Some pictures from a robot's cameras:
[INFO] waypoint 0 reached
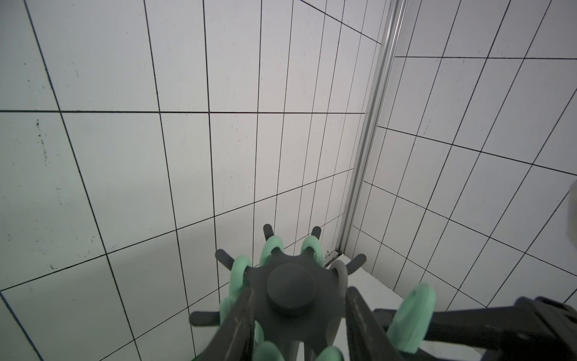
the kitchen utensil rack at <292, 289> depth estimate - 9.7 centimeters.
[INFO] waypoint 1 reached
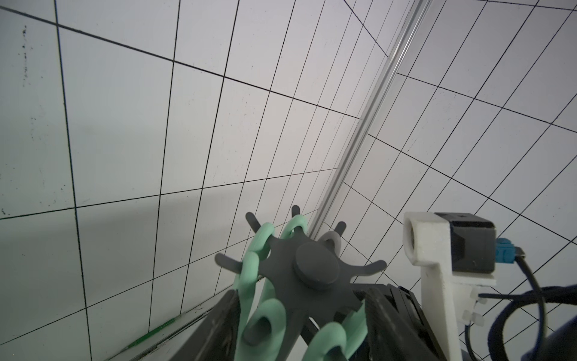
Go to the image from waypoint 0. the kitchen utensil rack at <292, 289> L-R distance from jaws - Left by 0.3 centimeters.
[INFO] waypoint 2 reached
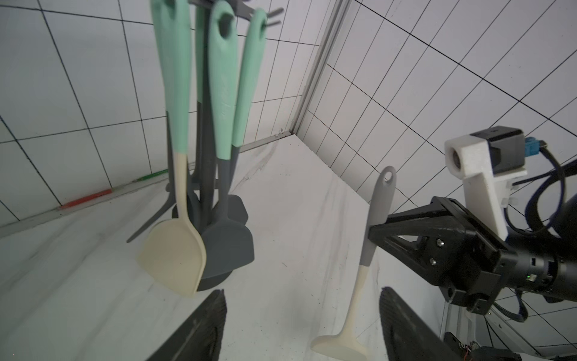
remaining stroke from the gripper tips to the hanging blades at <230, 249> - 16.5 centimeters.
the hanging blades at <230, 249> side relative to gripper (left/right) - Left.
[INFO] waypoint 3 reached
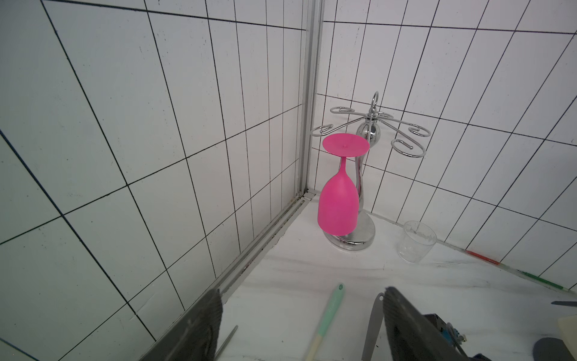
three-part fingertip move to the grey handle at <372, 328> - Right by 13.5 centimeters; down by 30.3 centimeters; forward by 15.4 centimeters.
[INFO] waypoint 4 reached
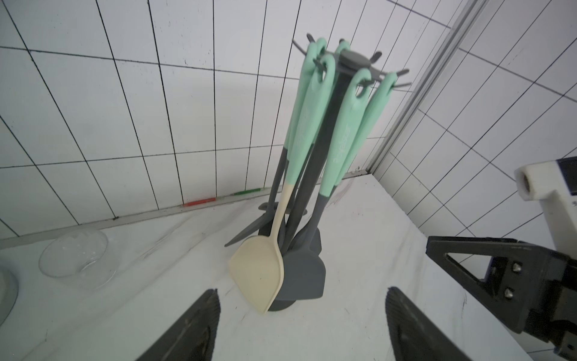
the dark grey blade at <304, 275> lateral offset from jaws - Right by 0.9 centimeters.
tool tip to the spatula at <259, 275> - 22.2 centimeters.
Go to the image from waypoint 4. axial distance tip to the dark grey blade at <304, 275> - 15.3 centimeters.
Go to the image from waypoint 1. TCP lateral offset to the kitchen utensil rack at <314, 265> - Right by 1.0 centimeters.
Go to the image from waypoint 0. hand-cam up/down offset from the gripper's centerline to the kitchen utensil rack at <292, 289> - Up by 0.1 centimeters.
